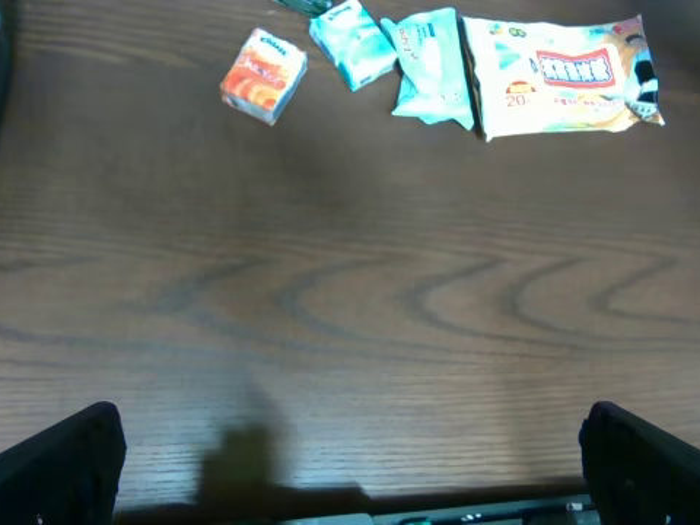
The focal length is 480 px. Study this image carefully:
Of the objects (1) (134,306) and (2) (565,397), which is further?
(2) (565,397)

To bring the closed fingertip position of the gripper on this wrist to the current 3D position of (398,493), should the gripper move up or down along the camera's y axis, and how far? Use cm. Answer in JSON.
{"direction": "down", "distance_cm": 15.7}

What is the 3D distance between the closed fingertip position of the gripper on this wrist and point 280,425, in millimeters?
310

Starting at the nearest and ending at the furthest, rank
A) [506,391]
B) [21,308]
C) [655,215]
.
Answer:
[21,308], [506,391], [655,215]

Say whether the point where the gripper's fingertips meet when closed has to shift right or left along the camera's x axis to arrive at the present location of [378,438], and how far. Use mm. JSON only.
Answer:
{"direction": "right", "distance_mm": 25}

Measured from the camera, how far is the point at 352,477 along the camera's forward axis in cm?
38.6

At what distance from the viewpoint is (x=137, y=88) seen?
0.419 meters

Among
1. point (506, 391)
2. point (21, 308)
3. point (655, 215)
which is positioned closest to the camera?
point (21, 308)

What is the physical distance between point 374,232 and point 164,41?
0.858ft

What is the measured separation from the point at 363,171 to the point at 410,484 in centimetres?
27.8

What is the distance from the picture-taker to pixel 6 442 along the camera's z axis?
346 mm

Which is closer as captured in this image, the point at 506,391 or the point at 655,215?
the point at 506,391

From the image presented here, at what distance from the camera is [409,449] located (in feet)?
1.308

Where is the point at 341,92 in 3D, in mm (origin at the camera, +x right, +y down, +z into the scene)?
(-8, -163, 456)

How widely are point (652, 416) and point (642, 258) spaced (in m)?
0.154

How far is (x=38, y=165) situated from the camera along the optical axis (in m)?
0.390

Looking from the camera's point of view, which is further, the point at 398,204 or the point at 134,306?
the point at 398,204

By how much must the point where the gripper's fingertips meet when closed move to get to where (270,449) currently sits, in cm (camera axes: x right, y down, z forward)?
(-6.2, 11.7, 28.4)

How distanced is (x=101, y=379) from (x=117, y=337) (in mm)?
34

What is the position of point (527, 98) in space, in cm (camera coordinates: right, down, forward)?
(16.8, -15.5, 44.7)

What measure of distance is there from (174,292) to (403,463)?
0.238 m

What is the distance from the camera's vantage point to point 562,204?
1.558ft

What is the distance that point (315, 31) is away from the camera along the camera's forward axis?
1.440 ft

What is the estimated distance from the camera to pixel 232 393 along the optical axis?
38.2cm

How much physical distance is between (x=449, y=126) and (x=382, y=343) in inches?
8.84

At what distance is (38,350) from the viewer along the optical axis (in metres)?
0.362

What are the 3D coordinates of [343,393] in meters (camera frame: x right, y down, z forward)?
(-0.006, 0.110, 0.398)
